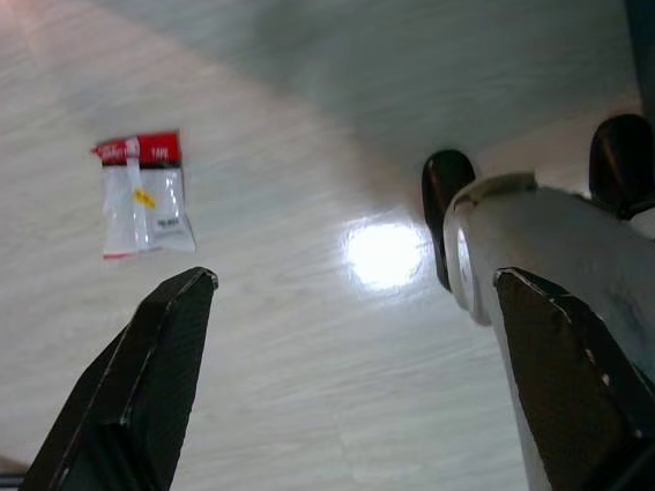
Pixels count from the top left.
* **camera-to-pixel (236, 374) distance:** 27.7 inches
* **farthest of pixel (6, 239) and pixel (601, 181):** pixel (6, 239)
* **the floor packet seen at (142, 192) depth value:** 24.9 inches
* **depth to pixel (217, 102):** 23.8 inches
